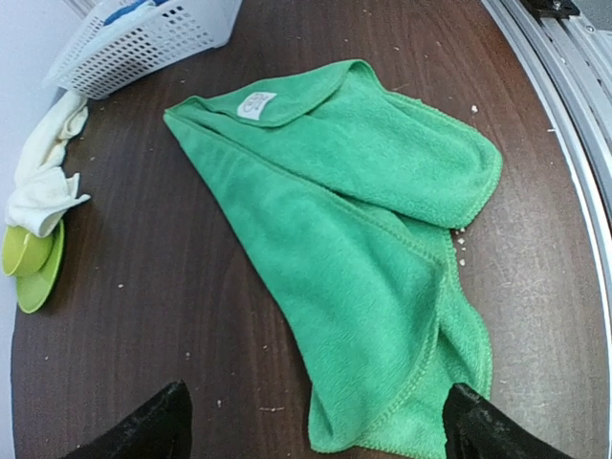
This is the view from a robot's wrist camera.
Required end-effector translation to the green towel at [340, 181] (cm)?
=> 1.5 centimeters right, then 3.4 centimeters up, then 15.0 centimeters forward
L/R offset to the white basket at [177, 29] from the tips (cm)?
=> 17.0 centimeters left
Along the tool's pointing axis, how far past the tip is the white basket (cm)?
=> about 31.9 centimeters
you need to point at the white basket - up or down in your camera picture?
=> up
